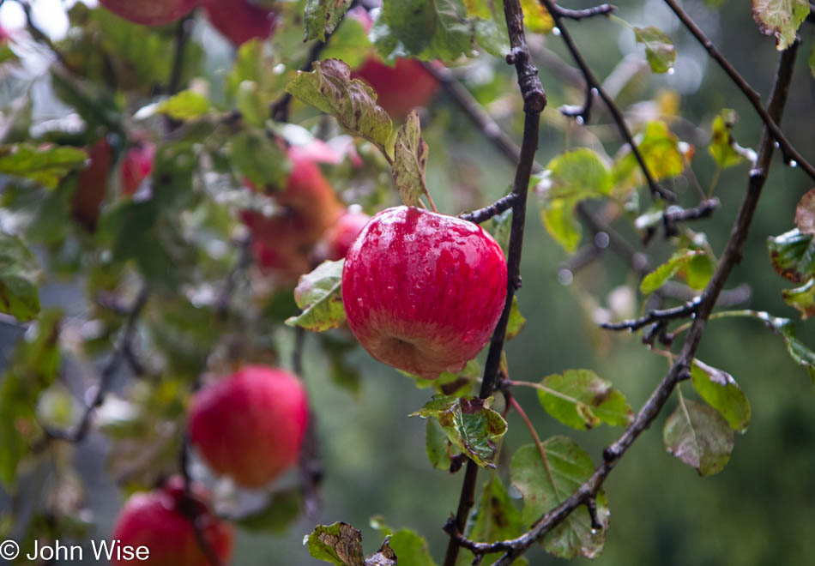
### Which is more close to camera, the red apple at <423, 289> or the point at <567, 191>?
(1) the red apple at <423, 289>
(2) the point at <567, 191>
1

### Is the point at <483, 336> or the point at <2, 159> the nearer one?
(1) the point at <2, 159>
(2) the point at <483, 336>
2

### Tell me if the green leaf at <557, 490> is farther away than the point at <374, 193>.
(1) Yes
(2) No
2

